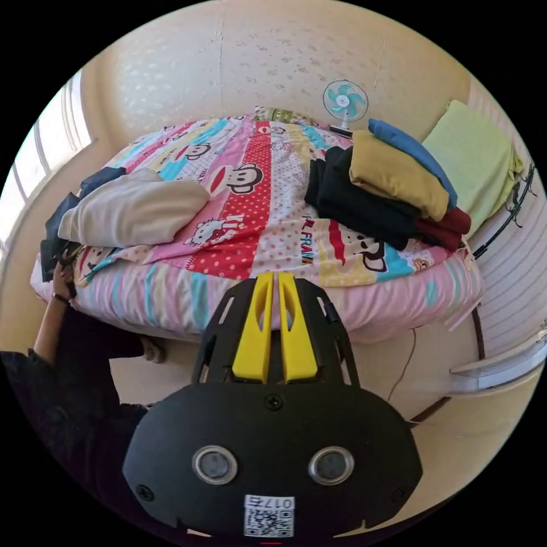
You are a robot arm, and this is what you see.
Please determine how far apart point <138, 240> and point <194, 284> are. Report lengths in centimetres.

Around 21.9 centimetres.

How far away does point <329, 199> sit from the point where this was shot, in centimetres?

Around 35.2 centimetres.

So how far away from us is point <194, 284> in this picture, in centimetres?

Around 28.3 centimetres.

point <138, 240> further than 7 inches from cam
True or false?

True.

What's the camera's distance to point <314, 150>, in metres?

Around 0.714 metres.

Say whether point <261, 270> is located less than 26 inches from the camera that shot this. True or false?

True.

